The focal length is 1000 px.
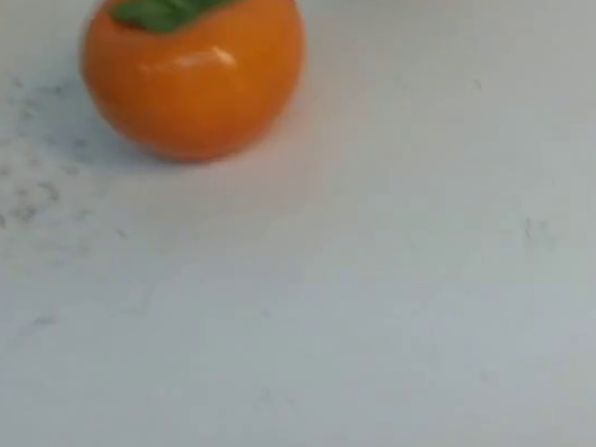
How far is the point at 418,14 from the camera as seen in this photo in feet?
1.448

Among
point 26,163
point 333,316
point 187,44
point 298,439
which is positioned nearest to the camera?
point 298,439

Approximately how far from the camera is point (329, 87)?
1.348 feet

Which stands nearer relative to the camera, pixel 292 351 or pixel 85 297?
pixel 292 351

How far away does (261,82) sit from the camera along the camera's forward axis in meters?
0.360

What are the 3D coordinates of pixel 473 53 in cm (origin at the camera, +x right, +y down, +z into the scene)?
(7.2, -7.0, 40.9)

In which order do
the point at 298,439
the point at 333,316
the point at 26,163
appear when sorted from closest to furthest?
the point at 298,439 → the point at 333,316 → the point at 26,163

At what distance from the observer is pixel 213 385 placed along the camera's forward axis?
0.994 feet

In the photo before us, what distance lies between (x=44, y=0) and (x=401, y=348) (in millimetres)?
312

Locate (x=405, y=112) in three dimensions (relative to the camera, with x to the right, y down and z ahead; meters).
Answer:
(0.042, -0.043, 0.388)

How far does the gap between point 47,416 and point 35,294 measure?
5.7cm

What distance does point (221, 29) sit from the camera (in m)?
0.354

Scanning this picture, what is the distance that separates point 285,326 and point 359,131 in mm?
101

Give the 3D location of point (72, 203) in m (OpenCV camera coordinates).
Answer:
(-0.085, -0.008, 0.388)

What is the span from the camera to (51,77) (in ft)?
1.511

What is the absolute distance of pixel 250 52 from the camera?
1.165ft

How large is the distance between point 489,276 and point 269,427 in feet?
0.276

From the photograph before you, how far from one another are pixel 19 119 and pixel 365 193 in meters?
0.168

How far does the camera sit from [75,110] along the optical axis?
1.429 ft

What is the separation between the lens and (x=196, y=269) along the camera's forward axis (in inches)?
13.55

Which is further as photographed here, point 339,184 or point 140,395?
point 339,184

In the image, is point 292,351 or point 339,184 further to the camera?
point 339,184

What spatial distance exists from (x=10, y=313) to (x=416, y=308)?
139 mm
